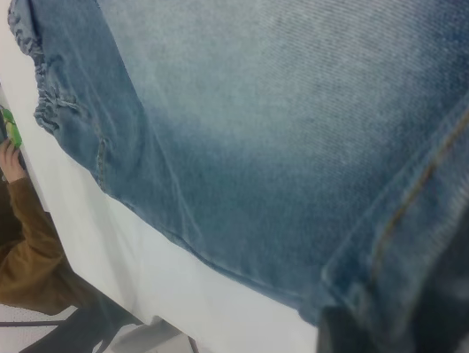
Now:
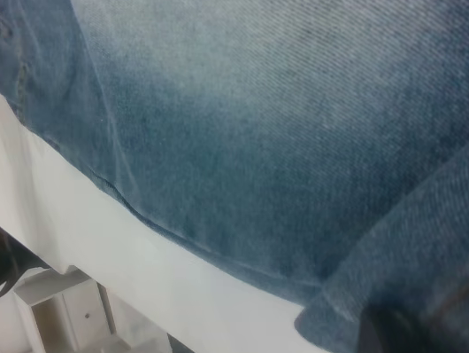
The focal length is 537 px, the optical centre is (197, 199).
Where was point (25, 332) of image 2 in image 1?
out of view
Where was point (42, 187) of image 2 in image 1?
[124, 245]
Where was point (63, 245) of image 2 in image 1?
[146, 297]
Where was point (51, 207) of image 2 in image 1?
[134, 263]
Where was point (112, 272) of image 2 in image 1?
[191, 319]
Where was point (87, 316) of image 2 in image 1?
out of view
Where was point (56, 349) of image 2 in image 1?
out of view
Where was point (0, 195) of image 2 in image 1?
[90, 256]
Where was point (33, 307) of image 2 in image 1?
out of view
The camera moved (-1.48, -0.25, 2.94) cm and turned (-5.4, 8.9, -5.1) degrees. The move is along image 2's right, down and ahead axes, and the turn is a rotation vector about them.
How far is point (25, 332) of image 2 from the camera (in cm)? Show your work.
Same point in image 1: out of view, so can't triangulate
Estimated depth: about 237.6 cm
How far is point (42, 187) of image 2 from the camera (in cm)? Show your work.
Same point in image 1: (124, 245)
Lens distortion: small
Corrected for the turn = (124, 245) rotated by (5.4, -8.9, 5.1) degrees = (35, 184)
Shift in x = 35 - 42 = -7 px, too small to triangulate
Estimated depth: about 44.4 cm
